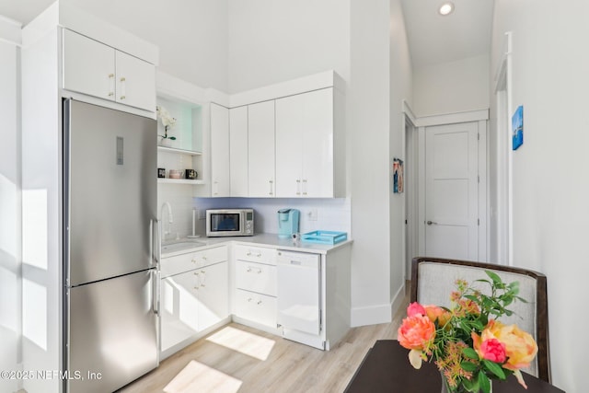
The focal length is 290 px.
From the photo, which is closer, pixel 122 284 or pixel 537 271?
pixel 537 271

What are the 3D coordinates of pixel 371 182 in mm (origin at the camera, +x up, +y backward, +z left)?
(148, -3154, -822)

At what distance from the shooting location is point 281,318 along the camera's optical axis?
9.11ft

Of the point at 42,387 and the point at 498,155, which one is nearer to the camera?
the point at 42,387

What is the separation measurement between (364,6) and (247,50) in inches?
60.9

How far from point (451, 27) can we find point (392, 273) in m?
3.37

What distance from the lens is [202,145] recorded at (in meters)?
3.24

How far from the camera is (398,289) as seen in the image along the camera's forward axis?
11.7 ft

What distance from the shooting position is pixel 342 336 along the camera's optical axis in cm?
285

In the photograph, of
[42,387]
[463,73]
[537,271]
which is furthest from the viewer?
[463,73]

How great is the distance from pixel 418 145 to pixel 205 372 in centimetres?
418

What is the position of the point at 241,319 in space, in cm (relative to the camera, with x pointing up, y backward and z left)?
(-128, -307, 55)

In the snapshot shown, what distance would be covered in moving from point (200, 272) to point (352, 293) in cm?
156

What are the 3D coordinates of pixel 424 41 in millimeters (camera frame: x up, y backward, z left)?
(2238, -4266, -1885)

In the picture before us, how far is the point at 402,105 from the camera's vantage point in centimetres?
373

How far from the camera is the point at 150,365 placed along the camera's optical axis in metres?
2.24

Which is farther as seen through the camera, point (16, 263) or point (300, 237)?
point (300, 237)

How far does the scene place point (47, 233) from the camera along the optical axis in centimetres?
186

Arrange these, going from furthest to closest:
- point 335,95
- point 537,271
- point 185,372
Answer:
point 335,95 → point 185,372 → point 537,271

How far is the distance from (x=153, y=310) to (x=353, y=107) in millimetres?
2640

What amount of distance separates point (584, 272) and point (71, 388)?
2.58 m

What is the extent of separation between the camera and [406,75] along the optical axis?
407 centimetres

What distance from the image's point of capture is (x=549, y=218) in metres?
1.13
